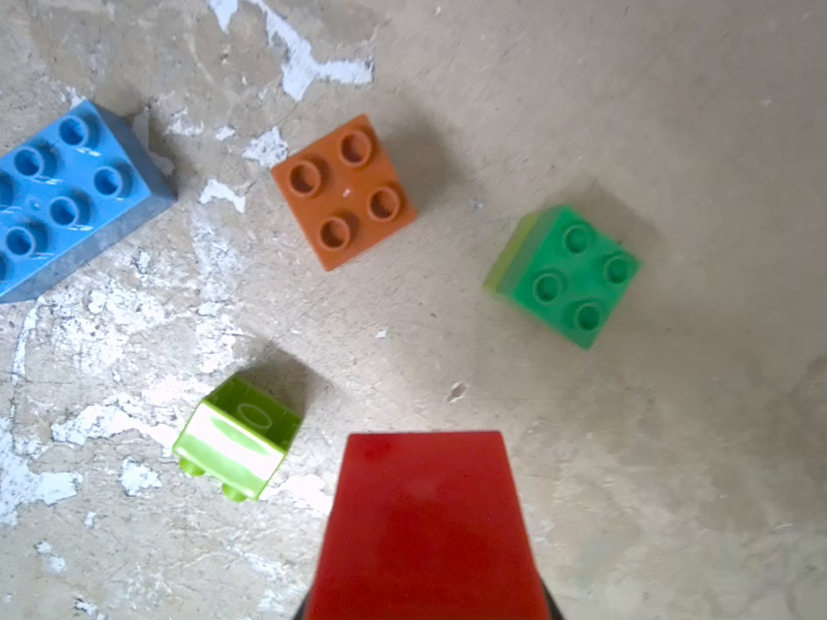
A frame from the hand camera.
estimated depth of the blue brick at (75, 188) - 6 inches.
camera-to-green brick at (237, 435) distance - 6 inches.
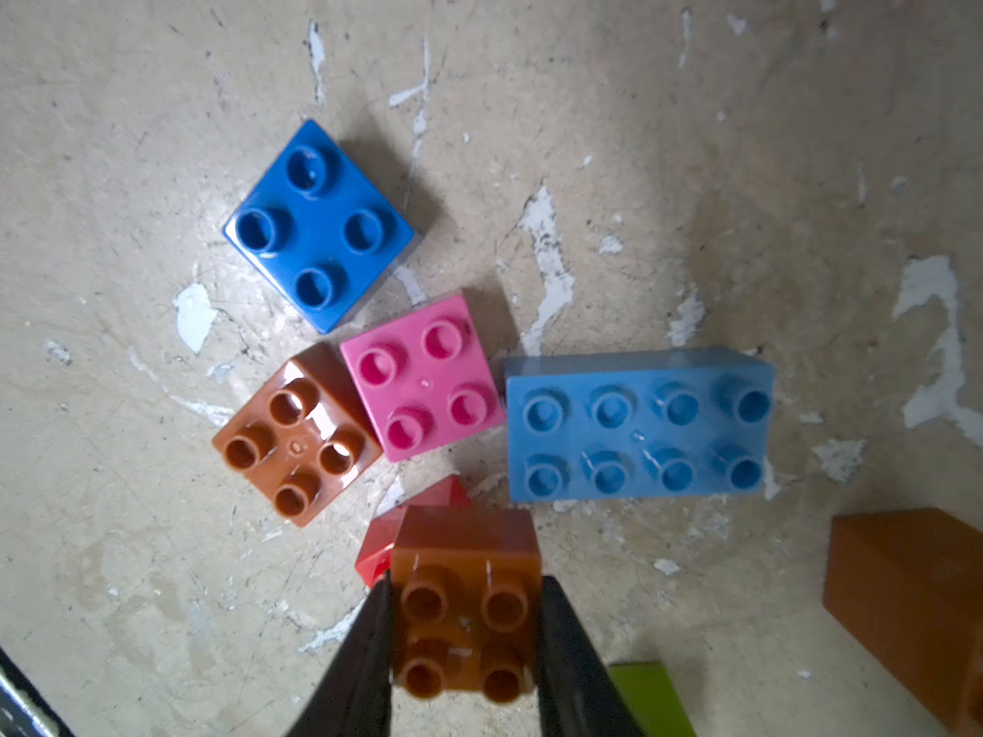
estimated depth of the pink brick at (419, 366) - 4 inches.
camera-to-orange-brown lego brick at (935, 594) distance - 4 inches.
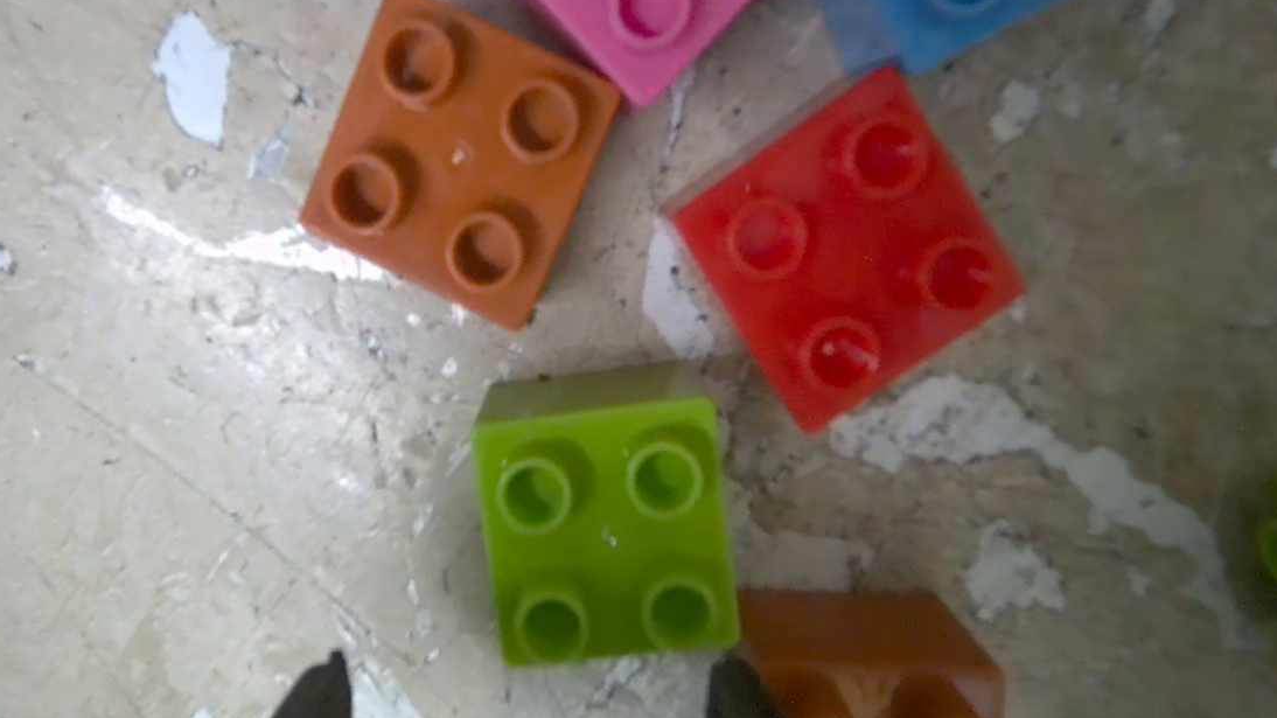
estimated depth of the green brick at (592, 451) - 4 inches.
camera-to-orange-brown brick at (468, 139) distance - 4 inches.
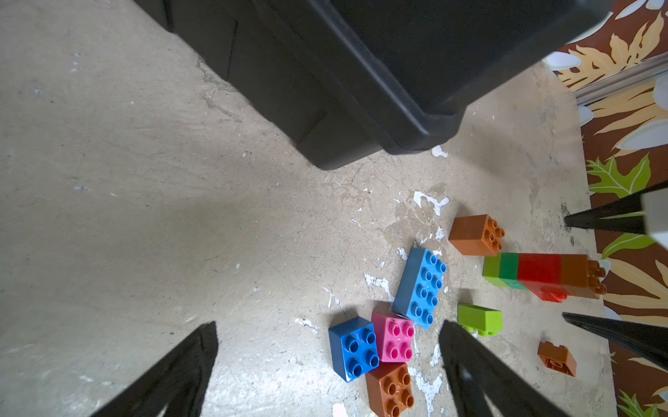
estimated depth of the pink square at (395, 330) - 8 inches.
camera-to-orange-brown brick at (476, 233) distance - 10 inches.
